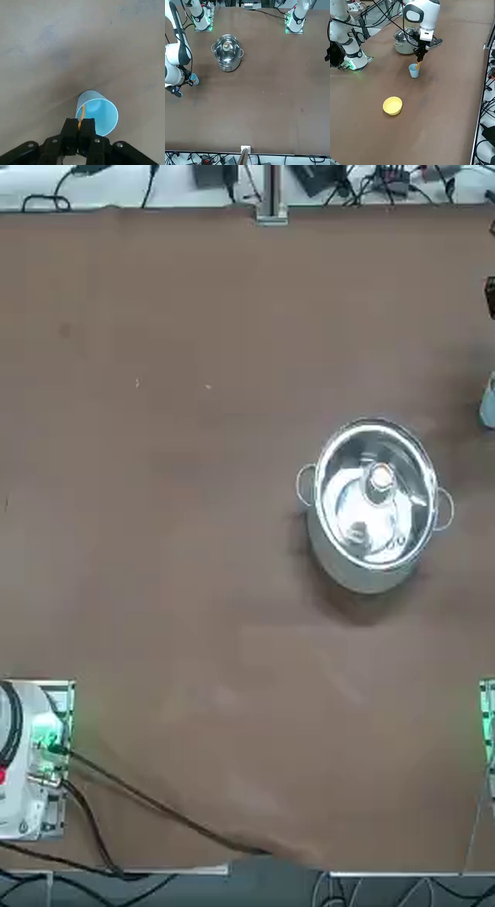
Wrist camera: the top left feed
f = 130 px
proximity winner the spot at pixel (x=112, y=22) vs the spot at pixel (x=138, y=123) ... The spot at pixel (x=112, y=22).
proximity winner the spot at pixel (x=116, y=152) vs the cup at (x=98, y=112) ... The spot at pixel (x=116, y=152).
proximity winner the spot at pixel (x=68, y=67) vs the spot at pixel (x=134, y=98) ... The spot at pixel (x=68, y=67).
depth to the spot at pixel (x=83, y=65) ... 11.2 inches.
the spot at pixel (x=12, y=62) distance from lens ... 10.4 inches.
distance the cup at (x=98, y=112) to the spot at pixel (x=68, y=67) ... 4.7 inches.
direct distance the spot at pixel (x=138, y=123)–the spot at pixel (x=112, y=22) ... 10.3 inches.
